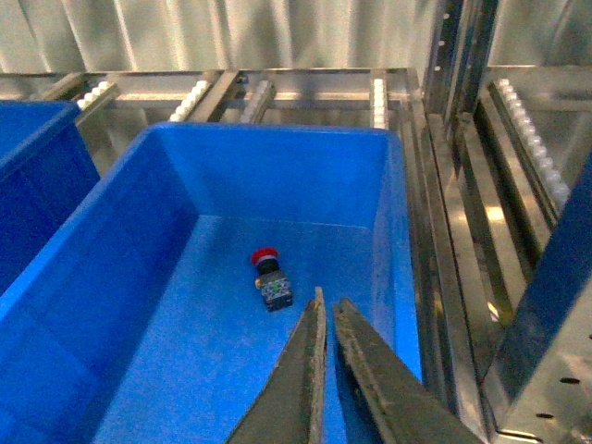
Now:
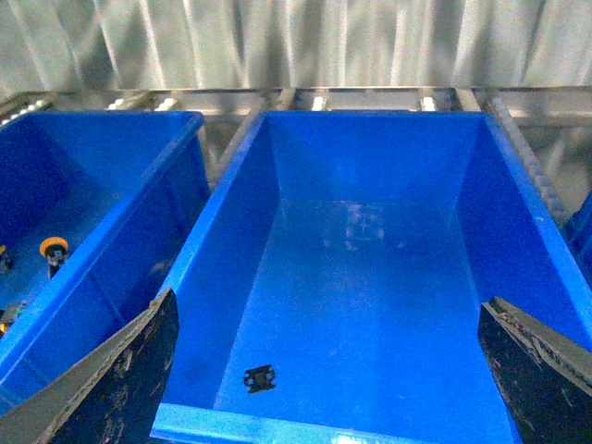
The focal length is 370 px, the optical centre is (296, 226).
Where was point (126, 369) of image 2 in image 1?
on the gripper
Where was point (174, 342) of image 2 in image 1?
on the gripper
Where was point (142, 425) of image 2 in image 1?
on the gripper
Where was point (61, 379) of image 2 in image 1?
on the gripper
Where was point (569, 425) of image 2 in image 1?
on the gripper
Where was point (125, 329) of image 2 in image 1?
on the gripper
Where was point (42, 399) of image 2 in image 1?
on the gripper
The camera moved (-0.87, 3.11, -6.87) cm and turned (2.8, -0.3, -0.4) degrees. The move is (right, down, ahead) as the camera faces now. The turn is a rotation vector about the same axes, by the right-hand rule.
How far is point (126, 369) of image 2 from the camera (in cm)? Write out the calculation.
Match in image 1: it moves with the camera, so can't triangulate
Depth ~ 7.5 cm
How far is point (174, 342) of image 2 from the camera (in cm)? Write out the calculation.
Match in image 1: it moves with the camera, so can't triangulate
Depth ~ 9.9 cm
